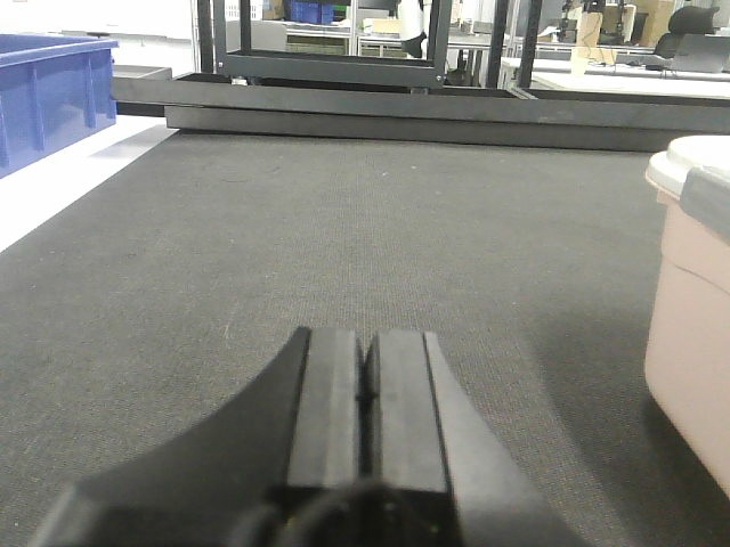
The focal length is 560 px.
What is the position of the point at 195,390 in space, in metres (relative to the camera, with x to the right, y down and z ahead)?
(-0.092, 0.084, 0.339)

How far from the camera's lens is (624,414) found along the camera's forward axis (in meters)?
0.332

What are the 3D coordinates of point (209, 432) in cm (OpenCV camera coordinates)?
(-1.9, 2.5, 7.6)

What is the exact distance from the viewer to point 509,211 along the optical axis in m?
0.673

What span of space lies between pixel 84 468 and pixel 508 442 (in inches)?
8.55

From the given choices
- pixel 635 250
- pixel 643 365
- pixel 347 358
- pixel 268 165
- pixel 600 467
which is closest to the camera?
pixel 347 358

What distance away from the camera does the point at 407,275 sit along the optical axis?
49.9cm

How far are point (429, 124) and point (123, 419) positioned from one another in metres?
0.780

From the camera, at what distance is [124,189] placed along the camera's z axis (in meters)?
0.700

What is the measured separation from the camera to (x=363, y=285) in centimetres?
47.6

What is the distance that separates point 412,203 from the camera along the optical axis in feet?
2.245

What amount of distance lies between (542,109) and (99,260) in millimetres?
760

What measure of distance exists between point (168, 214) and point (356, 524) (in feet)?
1.924

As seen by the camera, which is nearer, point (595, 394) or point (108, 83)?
point (595, 394)

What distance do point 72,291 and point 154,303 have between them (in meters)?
0.073

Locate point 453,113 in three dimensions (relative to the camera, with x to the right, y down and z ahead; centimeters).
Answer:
(17.7, -23.3, 96.6)

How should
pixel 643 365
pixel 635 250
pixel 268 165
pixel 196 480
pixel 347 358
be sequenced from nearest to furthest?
pixel 196 480
pixel 347 358
pixel 643 365
pixel 635 250
pixel 268 165

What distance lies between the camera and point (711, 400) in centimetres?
27.7

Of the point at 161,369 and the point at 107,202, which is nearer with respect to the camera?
the point at 161,369

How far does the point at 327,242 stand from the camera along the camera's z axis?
0.563 metres

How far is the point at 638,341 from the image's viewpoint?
0.410 meters

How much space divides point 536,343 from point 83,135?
0.820 metres

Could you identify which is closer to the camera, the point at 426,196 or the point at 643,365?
the point at 643,365
